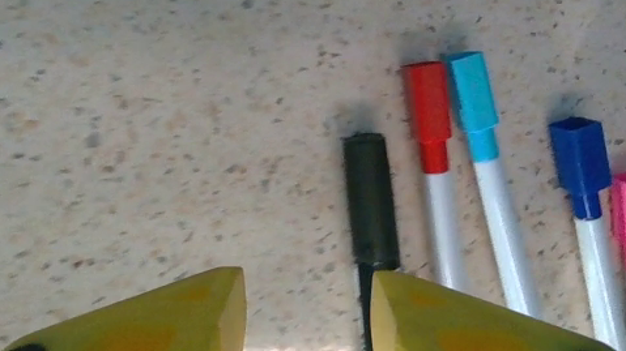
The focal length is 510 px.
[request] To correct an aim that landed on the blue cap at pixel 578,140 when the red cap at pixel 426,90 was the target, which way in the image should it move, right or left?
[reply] Left
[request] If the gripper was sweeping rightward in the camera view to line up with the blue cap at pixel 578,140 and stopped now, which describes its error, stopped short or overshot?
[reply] Stopped short
